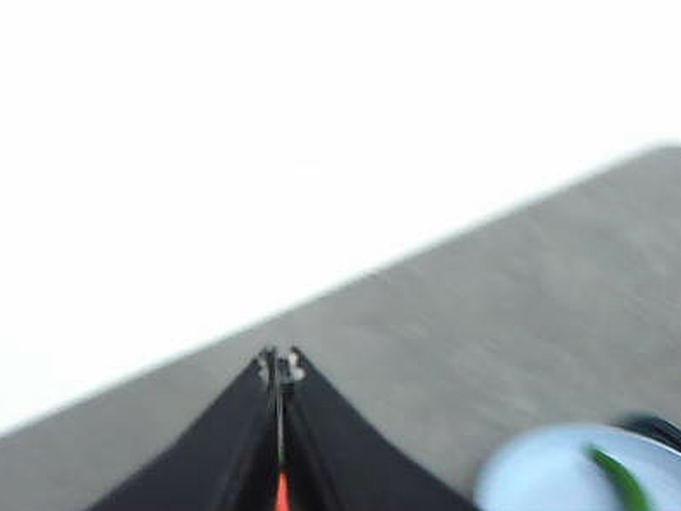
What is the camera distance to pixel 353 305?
2.968 ft

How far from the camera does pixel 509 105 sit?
3.149ft

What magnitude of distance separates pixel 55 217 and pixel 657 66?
78.4 centimetres

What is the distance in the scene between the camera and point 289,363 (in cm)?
12.5

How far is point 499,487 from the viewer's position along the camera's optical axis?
2.049 feet

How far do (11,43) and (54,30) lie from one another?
1.50 inches

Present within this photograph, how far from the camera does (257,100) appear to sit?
788mm

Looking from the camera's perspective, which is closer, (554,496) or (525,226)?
(554,496)

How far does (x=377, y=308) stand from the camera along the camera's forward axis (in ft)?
2.939

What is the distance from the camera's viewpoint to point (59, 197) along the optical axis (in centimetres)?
71.5

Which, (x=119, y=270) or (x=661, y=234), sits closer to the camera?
(x=119, y=270)

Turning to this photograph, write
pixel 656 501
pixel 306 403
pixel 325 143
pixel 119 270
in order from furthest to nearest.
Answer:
pixel 325 143, pixel 119 270, pixel 656 501, pixel 306 403

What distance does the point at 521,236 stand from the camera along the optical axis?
0.974 meters

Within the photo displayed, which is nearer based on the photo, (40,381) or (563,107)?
(40,381)

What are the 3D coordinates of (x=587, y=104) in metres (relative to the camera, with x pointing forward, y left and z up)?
(1.022, -0.314, 0.195)

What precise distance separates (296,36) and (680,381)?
485 millimetres

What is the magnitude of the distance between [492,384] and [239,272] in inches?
11.84

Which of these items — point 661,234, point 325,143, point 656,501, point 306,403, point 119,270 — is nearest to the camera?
point 306,403

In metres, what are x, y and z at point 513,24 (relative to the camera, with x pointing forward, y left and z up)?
(0.912, -0.199, 0.267)

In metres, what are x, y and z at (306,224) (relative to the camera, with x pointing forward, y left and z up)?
(0.897, 0.039, 0.036)

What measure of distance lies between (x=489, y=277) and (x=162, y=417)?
39.8 centimetres

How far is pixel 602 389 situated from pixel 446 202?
327mm

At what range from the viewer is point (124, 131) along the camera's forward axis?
72.4 centimetres
